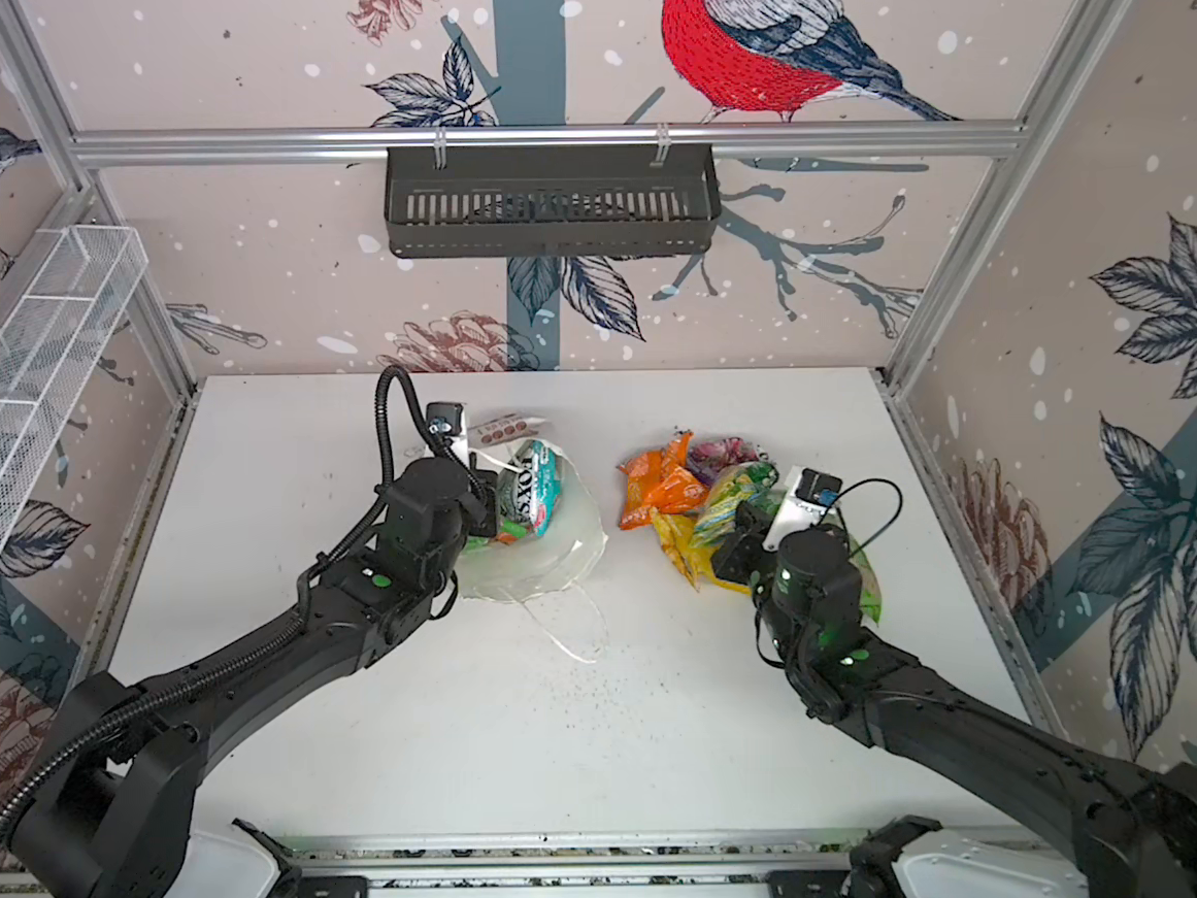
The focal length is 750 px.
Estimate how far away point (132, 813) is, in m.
0.416
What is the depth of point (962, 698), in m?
0.566
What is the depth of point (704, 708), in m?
0.883
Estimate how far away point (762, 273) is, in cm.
113.4
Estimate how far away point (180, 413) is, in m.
1.249
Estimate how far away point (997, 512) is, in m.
1.022
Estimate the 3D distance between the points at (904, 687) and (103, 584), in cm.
98.3
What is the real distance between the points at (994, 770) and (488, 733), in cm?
52.2
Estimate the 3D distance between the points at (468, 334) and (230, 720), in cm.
75.6
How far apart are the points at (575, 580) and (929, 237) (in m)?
0.727
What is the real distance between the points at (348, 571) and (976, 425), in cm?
96.5
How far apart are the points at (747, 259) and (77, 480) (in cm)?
98.6
